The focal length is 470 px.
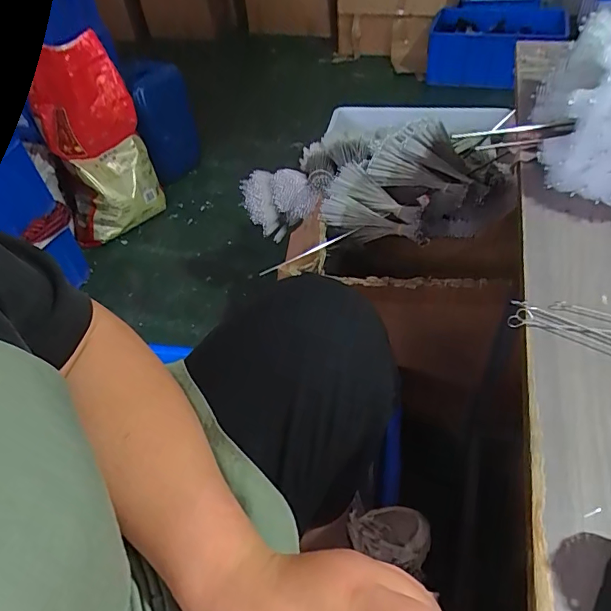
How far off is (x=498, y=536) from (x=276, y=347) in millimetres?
703

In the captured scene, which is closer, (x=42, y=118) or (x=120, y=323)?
(x=120, y=323)

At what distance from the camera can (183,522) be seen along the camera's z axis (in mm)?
264

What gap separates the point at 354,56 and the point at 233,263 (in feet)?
4.203

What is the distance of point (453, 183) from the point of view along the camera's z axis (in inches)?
36.84

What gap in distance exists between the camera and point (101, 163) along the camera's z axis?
1.464m

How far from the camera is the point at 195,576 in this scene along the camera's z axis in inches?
9.92

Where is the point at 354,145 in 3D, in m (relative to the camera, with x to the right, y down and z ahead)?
(0.114, -0.368, 1.094)

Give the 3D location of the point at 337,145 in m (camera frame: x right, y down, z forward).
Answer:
(0.074, -0.374, 1.109)

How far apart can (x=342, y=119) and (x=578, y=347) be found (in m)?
1.415

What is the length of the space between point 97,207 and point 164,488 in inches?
56.14

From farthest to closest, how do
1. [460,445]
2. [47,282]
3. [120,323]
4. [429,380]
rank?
[460,445] > [429,380] > [120,323] > [47,282]

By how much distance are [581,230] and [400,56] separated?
5.938ft

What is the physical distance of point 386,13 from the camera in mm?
1821

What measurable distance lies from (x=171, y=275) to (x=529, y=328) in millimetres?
1238

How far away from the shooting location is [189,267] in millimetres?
1488

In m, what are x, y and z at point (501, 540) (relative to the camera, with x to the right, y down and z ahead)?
(0.432, 0.519, 1.045)

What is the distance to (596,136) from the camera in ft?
1.473

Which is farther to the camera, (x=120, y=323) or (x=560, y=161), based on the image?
(x=560, y=161)

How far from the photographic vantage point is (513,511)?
3.347 ft

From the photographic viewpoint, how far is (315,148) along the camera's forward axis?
3.779ft

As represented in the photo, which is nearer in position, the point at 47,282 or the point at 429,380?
the point at 47,282

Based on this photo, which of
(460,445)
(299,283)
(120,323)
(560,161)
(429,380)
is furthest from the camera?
(299,283)
